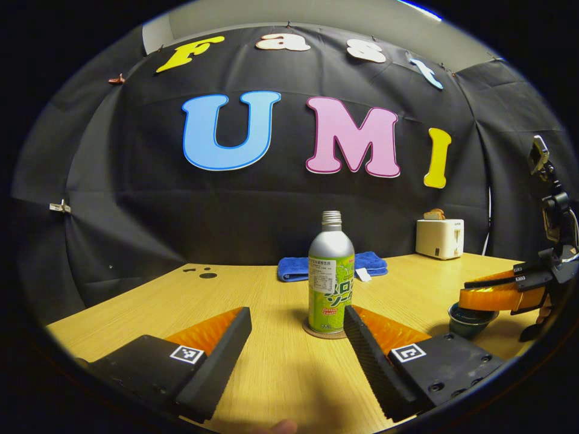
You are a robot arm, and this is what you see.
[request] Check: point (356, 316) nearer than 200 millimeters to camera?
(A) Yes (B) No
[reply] A
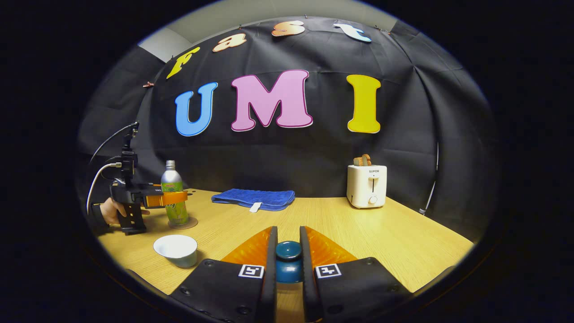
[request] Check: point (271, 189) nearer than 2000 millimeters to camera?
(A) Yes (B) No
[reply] A
